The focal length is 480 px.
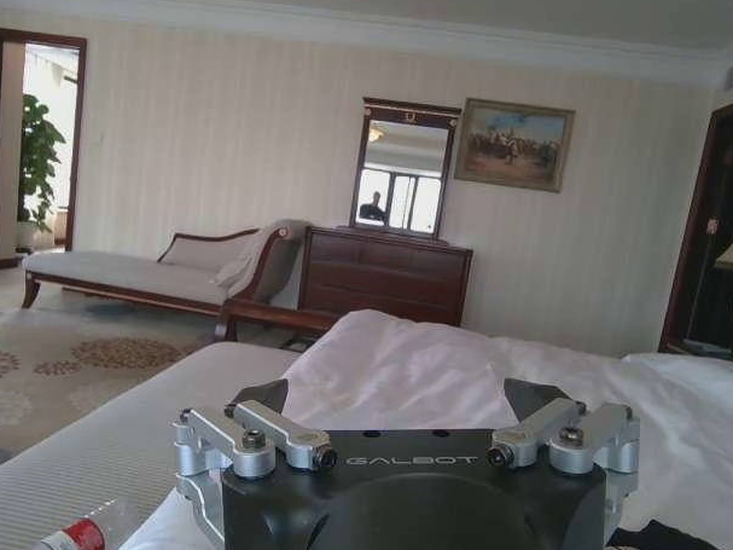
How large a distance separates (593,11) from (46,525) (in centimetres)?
357.5

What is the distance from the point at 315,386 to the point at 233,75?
11.017 ft

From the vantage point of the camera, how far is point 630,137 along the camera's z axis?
3408mm

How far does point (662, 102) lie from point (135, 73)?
12.933 ft

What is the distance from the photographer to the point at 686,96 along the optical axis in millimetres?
3341

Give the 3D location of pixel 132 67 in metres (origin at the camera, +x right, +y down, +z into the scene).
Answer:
(-1.828, -1.621, 3.723)

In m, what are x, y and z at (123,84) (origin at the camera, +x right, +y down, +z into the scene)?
(-1.905, -1.498, 3.743)

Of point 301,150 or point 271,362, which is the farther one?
point 301,150

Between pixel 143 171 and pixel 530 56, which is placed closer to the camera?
pixel 530 56

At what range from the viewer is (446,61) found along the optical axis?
349.1 centimetres

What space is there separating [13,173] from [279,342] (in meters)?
2.950

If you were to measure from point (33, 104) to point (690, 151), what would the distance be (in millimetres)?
5452

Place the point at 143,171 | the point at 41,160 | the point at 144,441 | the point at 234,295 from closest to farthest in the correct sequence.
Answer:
the point at 144,441, the point at 234,295, the point at 143,171, the point at 41,160

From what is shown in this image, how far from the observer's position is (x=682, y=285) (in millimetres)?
3311

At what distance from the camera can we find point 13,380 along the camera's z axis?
7.110ft

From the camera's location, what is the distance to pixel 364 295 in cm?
324.3

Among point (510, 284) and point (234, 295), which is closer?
point (234, 295)

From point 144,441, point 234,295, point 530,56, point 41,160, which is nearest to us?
point 144,441

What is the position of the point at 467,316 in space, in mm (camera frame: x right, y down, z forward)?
(778, 316, 3657)

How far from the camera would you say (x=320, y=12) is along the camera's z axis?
3.528 m

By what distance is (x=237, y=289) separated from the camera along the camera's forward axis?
3.098 metres

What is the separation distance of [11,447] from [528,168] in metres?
3.347

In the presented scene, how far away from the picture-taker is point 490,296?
362.4 cm
